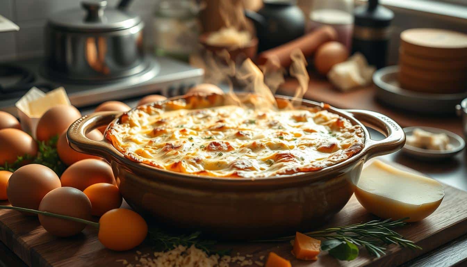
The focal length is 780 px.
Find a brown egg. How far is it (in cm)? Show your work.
Position in the image: (31, 185)
Endpoints: (8, 199), (53, 171)
Size in pixels = √((53 - 8)² + (199 - 171)²) = 53 px
Real size ≈ 5.5 cm
Distance = focal length × real size / size in pixels = 780 × 5.5 / 53 = 80.9 cm
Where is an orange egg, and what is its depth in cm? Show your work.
Position in the image: (87, 174)
Endpoints: (60, 177), (111, 170)
Size in pixels = √((111 - 60)² + (177 - 170)²) = 51 px
Real size ≈ 5.7 cm
Distance = focal length × real size / size in pixels = 780 × 5.7 / 51 = 87.2 cm
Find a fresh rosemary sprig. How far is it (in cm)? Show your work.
Position in the image: (359, 237)
Endpoints: (259, 240), (420, 247)
Size in pixels = √((420 - 259)² + (247 - 240)²) = 161 px
Real size ≈ 16.4 cm
Distance = focal length × real size / size in pixels = 780 × 16.4 / 161 = 79.5 cm
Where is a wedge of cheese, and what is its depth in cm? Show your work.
Position in the image: (398, 193)
Endpoints: (357, 184), (441, 201)
Size in pixels = √((441 - 357)² + (201 - 184)²) = 86 px
Real size ≈ 9.3 cm
Distance = focal length × real size / size in pixels = 780 × 9.3 / 86 = 84.3 cm
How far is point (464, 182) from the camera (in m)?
1.013
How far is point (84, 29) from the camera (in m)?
1.208
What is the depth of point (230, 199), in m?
0.741
